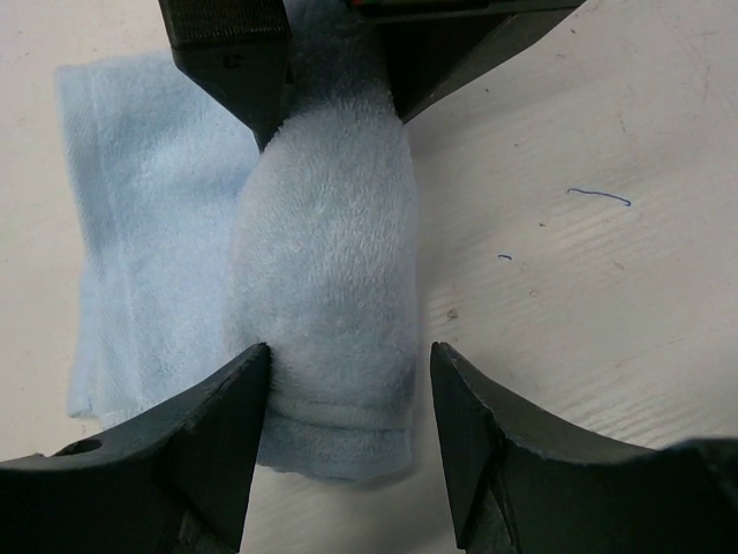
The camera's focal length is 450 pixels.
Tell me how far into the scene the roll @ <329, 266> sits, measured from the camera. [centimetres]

About 13.1 cm

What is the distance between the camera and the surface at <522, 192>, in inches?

About 7.3 in

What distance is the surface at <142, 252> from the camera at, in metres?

About 0.189 m

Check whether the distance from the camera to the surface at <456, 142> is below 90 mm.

No

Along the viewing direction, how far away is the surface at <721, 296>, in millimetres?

About 160 mm

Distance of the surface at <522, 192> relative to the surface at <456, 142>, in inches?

About 1.5 in

